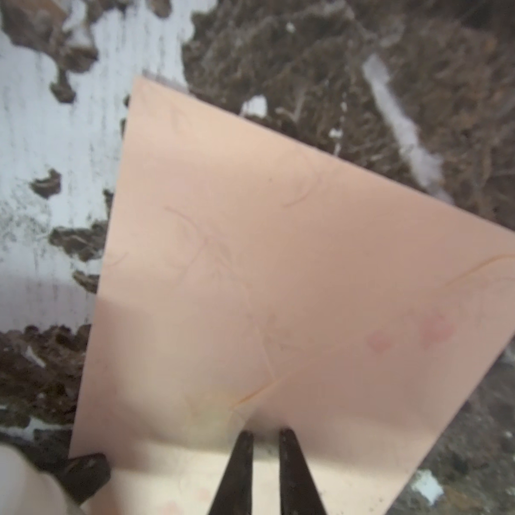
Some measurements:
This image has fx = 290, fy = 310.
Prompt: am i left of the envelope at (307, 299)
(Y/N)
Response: Y

